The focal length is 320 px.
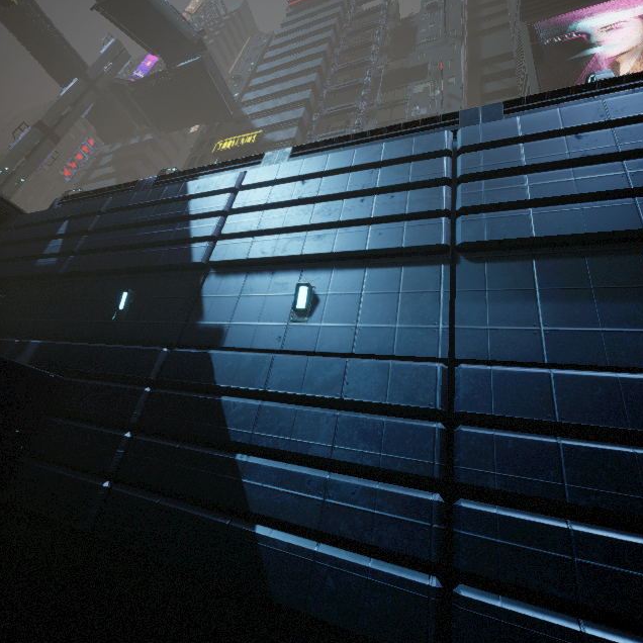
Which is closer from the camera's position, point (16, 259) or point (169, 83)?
point (16, 259)

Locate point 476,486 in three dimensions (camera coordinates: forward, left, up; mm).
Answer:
(4239, -2034, -2164)

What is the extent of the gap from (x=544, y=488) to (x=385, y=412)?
221 centimetres

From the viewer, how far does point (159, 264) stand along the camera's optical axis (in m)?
9.06

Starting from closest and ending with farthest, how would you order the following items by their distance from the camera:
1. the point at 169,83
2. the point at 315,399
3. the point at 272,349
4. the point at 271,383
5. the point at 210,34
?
the point at 315,399 → the point at 271,383 → the point at 272,349 → the point at 169,83 → the point at 210,34

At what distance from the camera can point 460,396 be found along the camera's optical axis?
4817 millimetres

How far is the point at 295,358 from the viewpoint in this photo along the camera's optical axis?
240 inches

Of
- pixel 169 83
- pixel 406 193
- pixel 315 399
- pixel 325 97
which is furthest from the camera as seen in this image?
pixel 169 83

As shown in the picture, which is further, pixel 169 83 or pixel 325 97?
pixel 169 83

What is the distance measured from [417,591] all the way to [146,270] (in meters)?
9.48

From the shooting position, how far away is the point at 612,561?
11.5 ft

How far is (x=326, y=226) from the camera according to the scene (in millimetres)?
7648

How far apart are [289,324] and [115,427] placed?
4.41 metres

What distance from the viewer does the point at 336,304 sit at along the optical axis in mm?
6639

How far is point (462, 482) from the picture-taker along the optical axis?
4.30 meters

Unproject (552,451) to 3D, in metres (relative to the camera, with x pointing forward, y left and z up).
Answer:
(4.14, -2.96, -1.66)

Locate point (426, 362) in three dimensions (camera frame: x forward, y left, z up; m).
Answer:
(5.31, -1.72, -0.67)

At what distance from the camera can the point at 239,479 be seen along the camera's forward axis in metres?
5.34

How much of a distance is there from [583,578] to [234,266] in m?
8.09

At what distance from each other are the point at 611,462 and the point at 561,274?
2.95m

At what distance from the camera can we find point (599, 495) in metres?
3.79

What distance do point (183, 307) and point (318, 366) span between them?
430 centimetres

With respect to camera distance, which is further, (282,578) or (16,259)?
(16,259)
